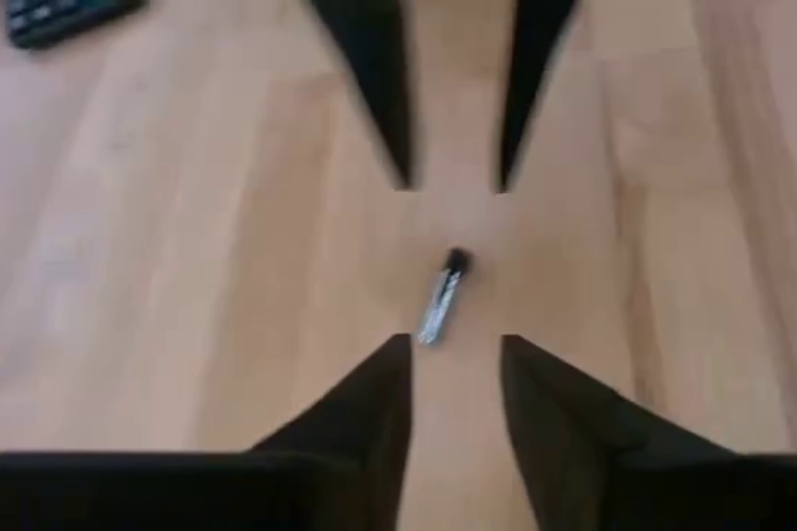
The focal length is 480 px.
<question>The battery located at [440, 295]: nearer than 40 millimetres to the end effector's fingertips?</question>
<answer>No</answer>
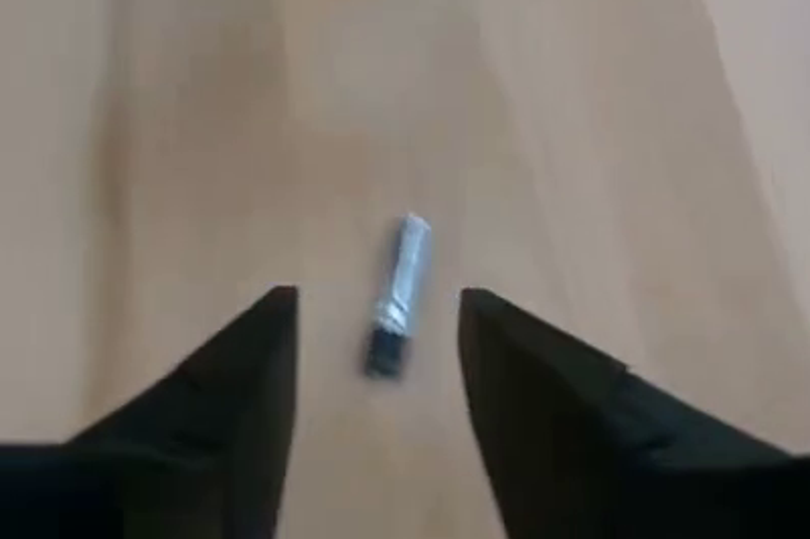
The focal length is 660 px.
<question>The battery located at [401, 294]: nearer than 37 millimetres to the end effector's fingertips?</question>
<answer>No</answer>
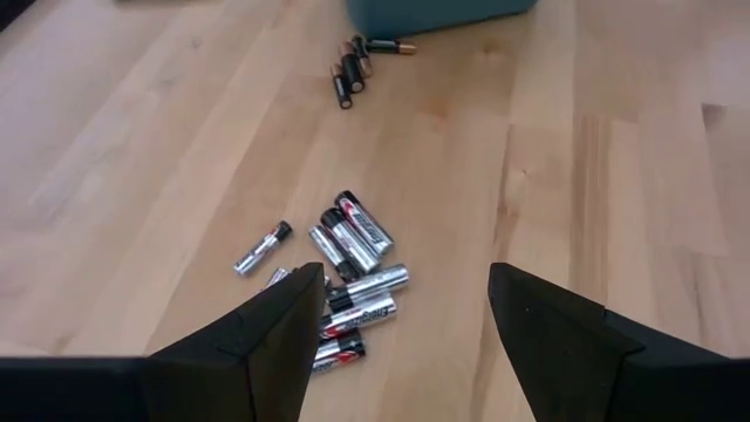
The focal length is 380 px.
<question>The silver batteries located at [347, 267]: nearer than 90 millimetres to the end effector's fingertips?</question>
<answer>No</answer>
